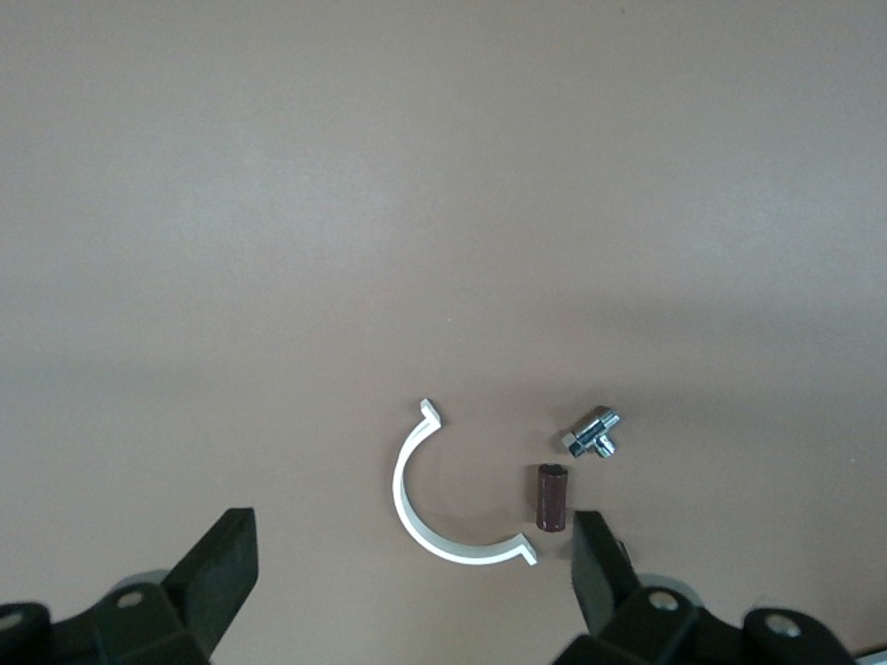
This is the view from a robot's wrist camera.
What is the distance that the fingertips are from the white C-shaped clip at pixel [473, 554]?
[A] 67 cm [B] 42 cm
Answer:
B
Please report the left/right offset of the metal fitting at pixel [589, 435] from the gripper.
[A] 15 cm right [B] 15 cm left
Answer:
A
